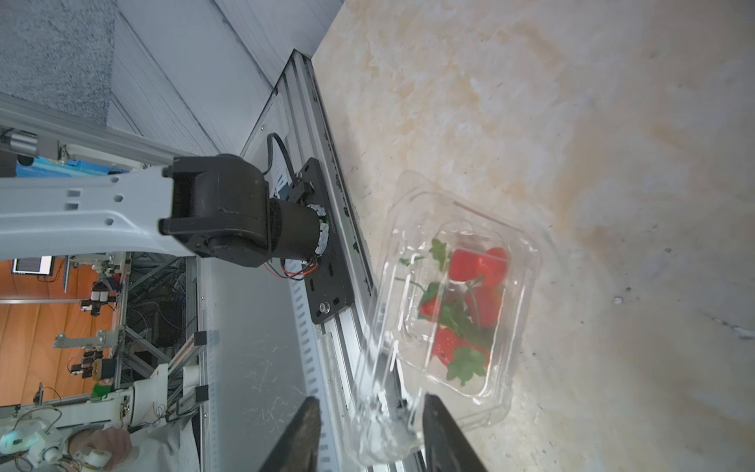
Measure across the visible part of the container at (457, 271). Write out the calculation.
True size: about 13.1 cm
Opposite edges: (368, 314), (518, 346)
Apparent size = sqrt((518 - 368)^2 + (346 - 314)^2) = 153 px
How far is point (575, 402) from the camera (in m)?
0.147
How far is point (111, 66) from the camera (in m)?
0.396
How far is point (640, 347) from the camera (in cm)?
13.2
